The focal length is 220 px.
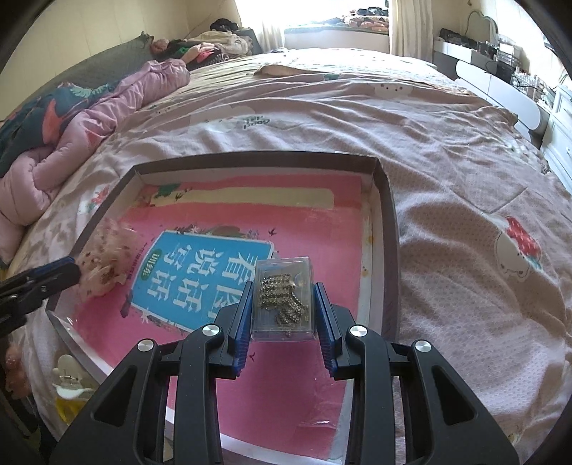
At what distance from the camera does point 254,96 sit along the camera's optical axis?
41.0 centimetres

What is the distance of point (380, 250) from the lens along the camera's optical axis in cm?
14.0

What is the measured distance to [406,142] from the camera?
0.781ft

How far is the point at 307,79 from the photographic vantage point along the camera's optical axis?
1.431 ft

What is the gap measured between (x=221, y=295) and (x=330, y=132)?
0.240 meters

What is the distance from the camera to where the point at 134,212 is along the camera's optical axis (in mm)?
233

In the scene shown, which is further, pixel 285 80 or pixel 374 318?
pixel 285 80

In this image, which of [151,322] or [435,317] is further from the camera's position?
[151,322]

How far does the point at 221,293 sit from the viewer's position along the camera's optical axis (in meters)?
0.151

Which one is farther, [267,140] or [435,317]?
[267,140]

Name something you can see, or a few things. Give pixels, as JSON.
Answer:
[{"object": "pink quilt", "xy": [88, 124]}]

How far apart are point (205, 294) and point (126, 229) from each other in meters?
0.106

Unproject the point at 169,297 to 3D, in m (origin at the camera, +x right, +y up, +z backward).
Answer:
(-0.091, -0.050, -0.154)

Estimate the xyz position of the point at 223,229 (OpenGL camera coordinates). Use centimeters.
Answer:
(-5.4, 0.5, -19.1)

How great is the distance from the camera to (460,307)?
113mm

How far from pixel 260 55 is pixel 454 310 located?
5.679ft

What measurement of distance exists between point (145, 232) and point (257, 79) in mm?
641

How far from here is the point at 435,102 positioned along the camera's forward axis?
32.6cm
